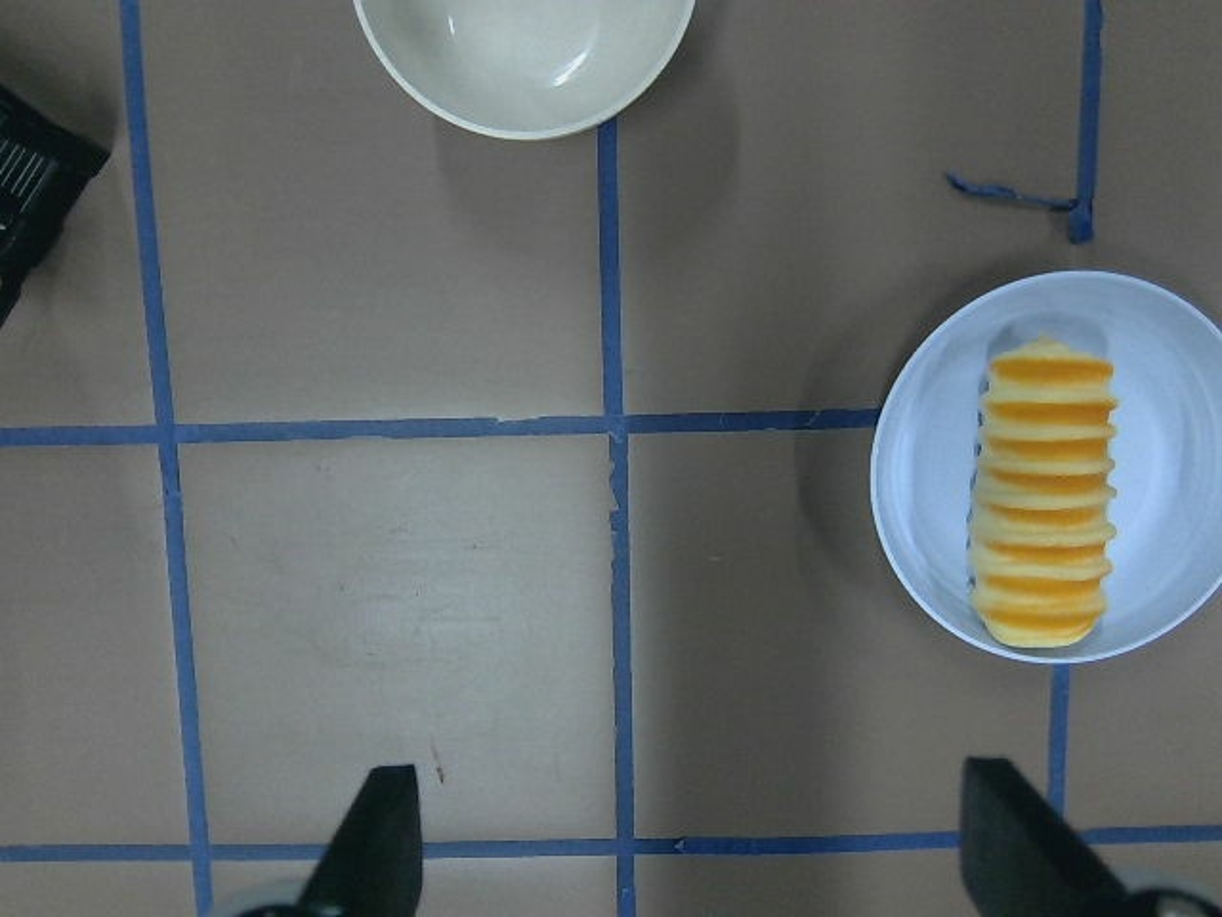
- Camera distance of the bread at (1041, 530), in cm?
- Close to 42.8 cm.
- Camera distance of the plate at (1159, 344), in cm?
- Close to 45.3 cm.
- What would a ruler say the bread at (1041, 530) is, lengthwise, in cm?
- Probably 15.1 cm.
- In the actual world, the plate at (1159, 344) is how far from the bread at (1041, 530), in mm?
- I get 121 mm.
